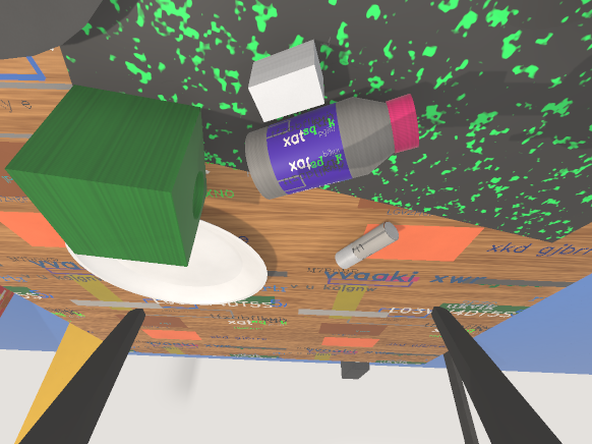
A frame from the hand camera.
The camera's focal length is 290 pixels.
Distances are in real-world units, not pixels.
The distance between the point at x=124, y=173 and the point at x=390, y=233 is 0.221 metres.
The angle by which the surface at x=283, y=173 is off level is 18°.
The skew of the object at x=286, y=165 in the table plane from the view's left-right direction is 21°.
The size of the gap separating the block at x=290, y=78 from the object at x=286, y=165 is 0.008 metres.
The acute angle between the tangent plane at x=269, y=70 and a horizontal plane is 90°.
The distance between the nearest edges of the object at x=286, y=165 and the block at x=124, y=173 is 0.032 metres.
